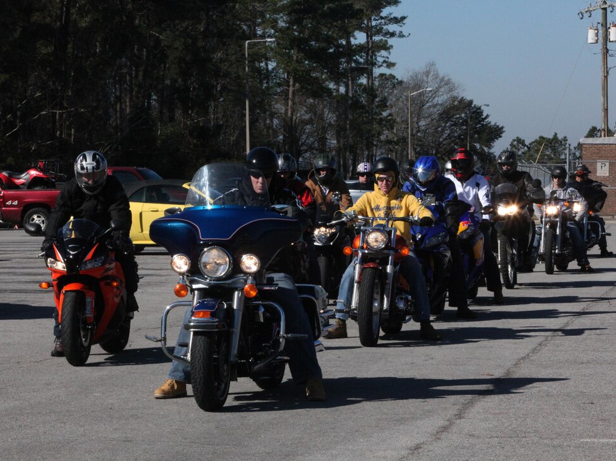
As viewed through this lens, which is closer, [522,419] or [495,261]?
[522,419]

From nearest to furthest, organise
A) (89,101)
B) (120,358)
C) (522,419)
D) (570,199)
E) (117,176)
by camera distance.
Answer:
1. (522,419)
2. (120,358)
3. (570,199)
4. (117,176)
5. (89,101)

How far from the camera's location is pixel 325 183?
13.4m

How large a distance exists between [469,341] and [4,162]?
36908 millimetres

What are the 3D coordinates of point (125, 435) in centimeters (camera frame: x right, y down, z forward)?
(-100, 113, 590)

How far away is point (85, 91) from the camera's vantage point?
49.9m

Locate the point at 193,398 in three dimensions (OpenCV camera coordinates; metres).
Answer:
(-0.74, 1.09, 6.94)

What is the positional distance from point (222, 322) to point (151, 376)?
2.02m

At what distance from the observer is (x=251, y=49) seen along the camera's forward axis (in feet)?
218

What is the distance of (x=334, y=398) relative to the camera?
6949 mm

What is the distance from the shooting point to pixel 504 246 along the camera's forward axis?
15.2 m

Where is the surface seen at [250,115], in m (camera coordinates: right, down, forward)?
(-3.64, -7.33, 68.38)

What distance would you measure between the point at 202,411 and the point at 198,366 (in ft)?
1.66

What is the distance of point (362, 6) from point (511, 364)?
73.2 meters

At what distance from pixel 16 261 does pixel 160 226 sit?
1490 centimetres

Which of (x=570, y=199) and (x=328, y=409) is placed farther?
(x=570, y=199)

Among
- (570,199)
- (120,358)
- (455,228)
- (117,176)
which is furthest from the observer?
(117,176)

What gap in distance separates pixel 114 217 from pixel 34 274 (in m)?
9.27

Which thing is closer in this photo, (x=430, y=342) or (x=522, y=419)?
(x=522, y=419)

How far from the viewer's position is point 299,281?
9750 mm

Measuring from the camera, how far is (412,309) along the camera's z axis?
9.73 meters

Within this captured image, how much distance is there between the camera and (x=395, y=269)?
9.62m

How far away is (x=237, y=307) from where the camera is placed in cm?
627
